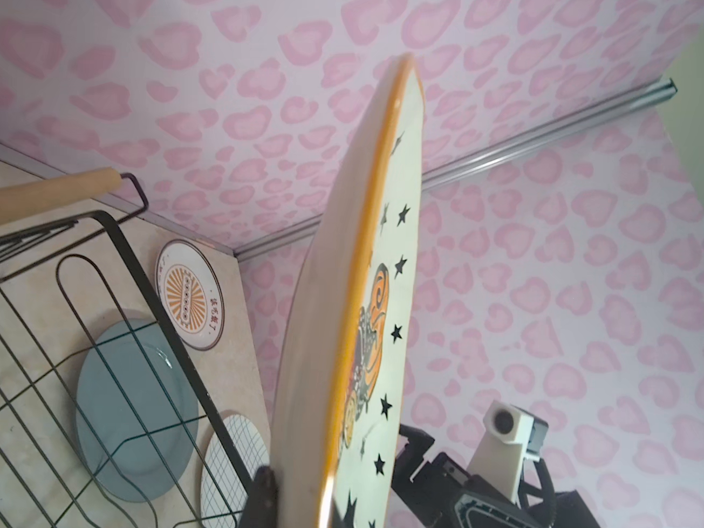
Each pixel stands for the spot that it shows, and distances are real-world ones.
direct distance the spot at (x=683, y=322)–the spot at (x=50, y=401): 102.6 cm
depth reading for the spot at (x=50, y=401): 33.6 cm
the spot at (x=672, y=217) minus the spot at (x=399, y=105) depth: 71.6 cm
